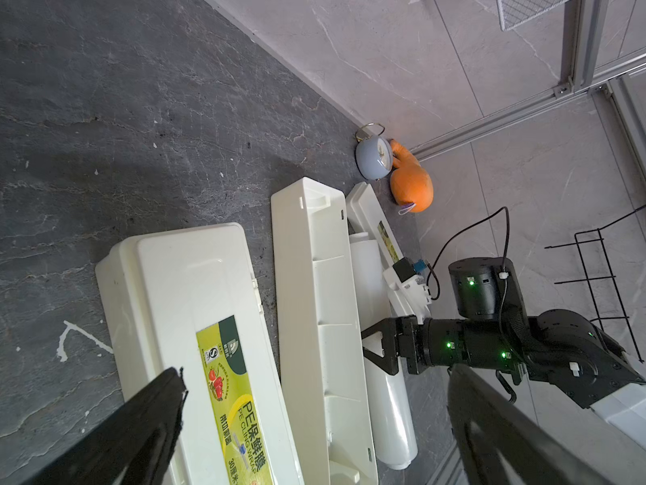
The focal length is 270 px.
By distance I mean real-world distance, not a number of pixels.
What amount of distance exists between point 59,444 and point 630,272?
2.945ft

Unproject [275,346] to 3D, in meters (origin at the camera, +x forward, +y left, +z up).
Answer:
(0.328, 0.057, -0.116)

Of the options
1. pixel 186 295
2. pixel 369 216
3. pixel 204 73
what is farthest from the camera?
pixel 369 216

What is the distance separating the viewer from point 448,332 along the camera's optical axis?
0.36 metres

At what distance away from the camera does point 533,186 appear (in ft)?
2.26

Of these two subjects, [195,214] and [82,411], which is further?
[195,214]

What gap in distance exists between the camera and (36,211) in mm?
185

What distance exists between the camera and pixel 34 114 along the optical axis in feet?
0.63

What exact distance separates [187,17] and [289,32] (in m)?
0.18

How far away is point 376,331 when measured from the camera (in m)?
0.39

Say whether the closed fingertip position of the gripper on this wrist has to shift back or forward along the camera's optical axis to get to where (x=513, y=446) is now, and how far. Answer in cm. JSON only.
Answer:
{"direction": "back", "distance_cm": 2.8}

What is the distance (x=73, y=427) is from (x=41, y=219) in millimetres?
136

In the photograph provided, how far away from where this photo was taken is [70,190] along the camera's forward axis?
7.94 inches

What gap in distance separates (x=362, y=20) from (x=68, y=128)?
1.417 feet

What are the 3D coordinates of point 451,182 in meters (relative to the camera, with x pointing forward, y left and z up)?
(0.814, -0.381, 0.168)

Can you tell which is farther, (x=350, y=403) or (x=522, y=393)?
(x=522, y=393)

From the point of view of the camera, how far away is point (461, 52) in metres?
0.52

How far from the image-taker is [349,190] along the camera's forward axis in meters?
0.54

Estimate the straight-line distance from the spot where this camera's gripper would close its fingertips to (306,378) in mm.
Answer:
220

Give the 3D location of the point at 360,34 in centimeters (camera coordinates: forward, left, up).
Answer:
(45.4, -6.3, 33.4)

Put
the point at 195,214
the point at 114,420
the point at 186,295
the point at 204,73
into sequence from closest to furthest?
the point at 114,420
the point at 186,295
the point at 195,214
the point at 204,73

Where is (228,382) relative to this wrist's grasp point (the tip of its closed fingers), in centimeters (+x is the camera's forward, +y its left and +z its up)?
(8.5, 6.1, -4.0)

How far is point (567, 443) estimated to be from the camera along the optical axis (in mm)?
614

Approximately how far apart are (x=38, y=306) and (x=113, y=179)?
0.339 ft

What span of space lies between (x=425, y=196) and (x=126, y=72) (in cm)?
60.2

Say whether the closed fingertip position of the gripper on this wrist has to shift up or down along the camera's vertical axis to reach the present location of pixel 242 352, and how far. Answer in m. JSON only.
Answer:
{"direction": "down", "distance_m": 0.026}
